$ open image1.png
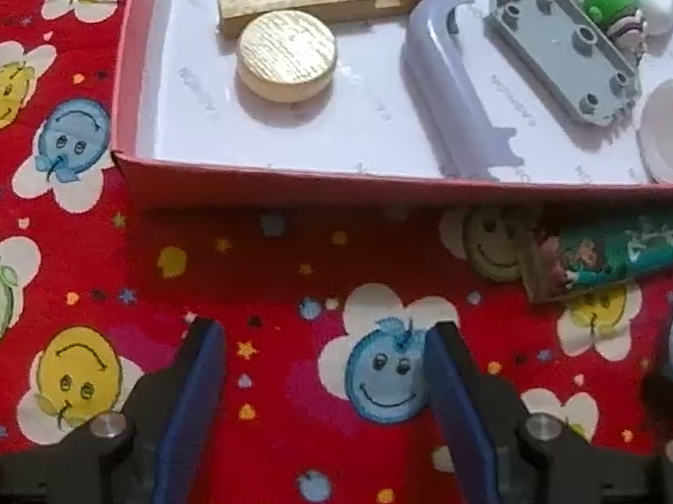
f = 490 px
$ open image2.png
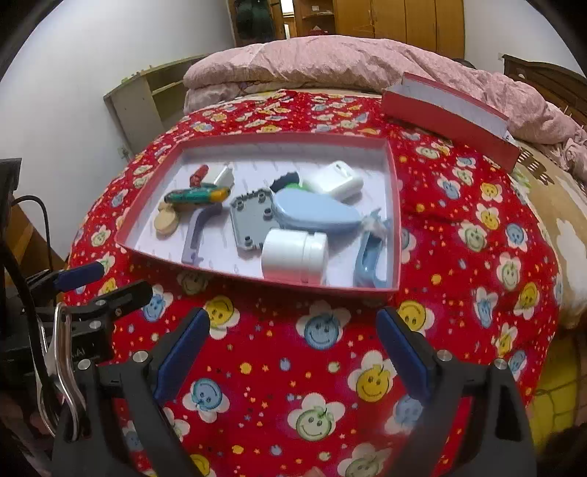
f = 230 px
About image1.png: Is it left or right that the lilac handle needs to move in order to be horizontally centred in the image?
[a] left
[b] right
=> a
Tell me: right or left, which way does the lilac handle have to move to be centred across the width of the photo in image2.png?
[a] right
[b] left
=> a
